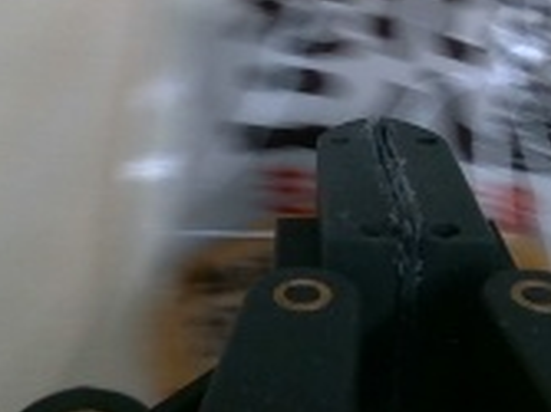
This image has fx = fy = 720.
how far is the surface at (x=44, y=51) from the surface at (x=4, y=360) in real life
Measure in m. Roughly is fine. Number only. 0.06
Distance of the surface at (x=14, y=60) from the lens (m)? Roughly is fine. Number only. 0.15
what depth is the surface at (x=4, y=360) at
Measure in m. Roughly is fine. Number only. 0.14
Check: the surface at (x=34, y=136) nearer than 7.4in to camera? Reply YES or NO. YES
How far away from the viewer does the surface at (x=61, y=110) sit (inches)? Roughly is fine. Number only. 6
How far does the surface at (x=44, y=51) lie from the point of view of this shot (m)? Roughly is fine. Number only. 0.15
